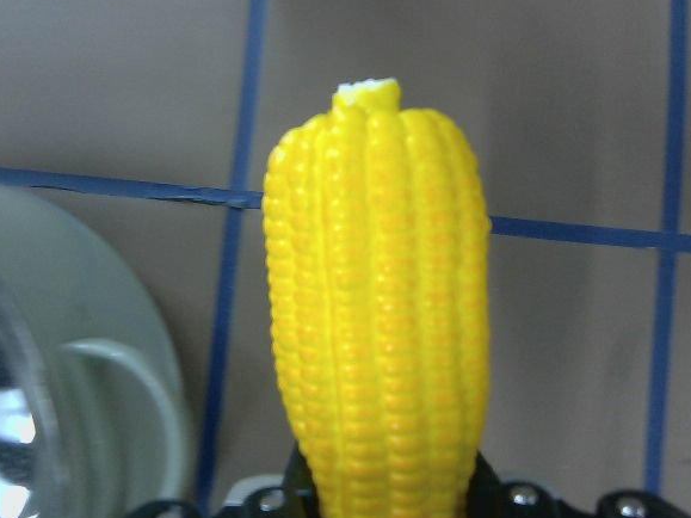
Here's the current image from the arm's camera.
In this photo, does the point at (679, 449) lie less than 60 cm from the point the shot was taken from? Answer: yes
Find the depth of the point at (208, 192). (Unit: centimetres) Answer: 31.4 cm
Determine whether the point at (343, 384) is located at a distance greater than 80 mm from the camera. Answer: yes
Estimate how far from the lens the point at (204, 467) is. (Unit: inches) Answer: 12.2 in
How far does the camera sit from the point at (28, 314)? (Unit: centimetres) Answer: 18.6 cm
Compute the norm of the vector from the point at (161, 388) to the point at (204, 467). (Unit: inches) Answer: 5.6 in
